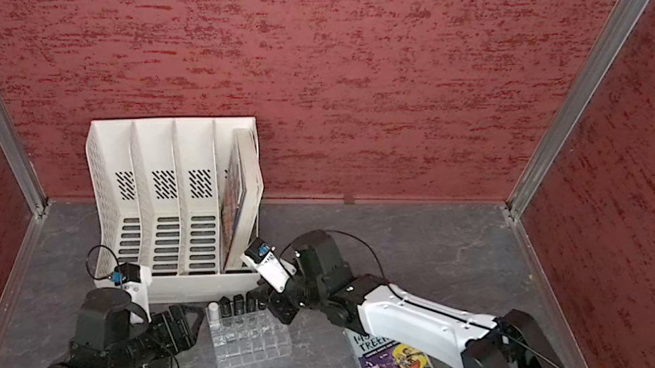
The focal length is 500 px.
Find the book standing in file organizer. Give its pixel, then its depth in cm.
(241, 174), 93.8 cm
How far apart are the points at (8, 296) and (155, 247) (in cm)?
34.1
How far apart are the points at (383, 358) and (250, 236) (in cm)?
35.0
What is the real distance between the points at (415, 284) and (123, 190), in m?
0.68
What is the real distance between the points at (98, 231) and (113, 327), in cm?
48.9
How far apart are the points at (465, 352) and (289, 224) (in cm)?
71.9
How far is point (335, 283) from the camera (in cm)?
74.2
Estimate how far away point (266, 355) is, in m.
0.97
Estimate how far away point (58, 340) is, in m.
1.00
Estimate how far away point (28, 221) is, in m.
1.25
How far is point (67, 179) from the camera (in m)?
1.23
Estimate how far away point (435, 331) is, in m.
0.58
